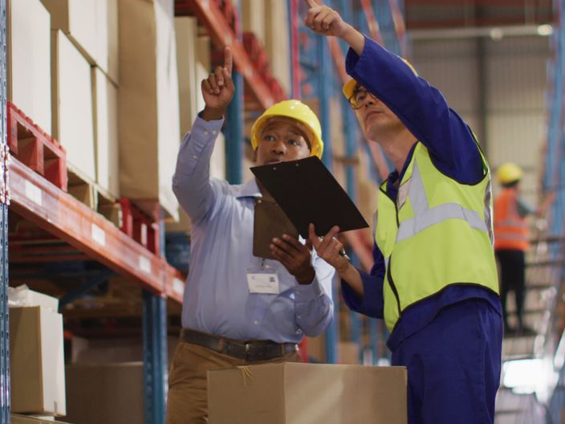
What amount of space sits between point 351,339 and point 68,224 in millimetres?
11051

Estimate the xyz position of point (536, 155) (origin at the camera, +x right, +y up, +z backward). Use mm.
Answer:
(6179, 1377, -29415)

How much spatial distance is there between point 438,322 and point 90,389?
3725mm

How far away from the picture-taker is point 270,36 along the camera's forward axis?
998cm

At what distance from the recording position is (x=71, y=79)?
5442mm

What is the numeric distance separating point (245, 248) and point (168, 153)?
1337mm

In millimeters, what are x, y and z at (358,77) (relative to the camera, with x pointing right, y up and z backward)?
(224, 397, -3590)

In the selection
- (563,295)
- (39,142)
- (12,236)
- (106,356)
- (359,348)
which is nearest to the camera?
(39,142)

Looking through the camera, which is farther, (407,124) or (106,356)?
(106,356)

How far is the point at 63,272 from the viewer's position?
6.86 m

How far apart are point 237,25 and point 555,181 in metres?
18.3

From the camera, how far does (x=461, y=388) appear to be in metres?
3.52

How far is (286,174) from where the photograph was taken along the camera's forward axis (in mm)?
3856

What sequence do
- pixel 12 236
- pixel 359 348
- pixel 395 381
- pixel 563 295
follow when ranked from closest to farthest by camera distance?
pixel 395 381 < pixel 12 236 < pixel 359 348 < pixel 563 295

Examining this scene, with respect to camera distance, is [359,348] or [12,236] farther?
[359,348]

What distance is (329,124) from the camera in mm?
12004

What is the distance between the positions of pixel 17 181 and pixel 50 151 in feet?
1.42

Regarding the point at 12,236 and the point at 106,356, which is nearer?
the point at 12,236

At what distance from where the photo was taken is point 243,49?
8.76 m

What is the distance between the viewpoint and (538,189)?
27.5 m

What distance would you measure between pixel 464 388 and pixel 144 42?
3.34m

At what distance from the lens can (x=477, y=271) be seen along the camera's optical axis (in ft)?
12.0

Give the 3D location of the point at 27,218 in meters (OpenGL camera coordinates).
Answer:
(-1.04, -0.02, -5.01)
